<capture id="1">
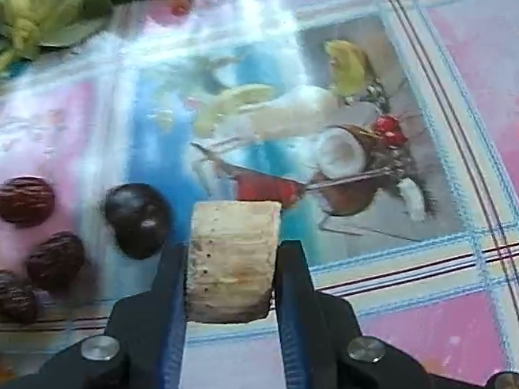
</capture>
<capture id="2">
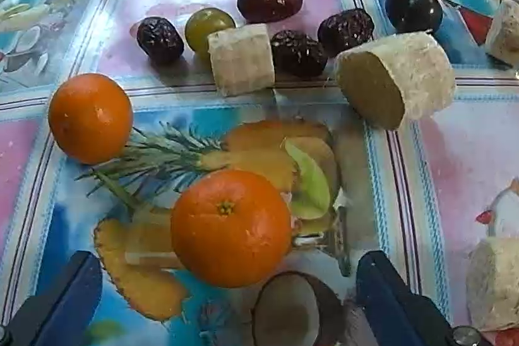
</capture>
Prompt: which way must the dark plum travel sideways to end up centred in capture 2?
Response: left

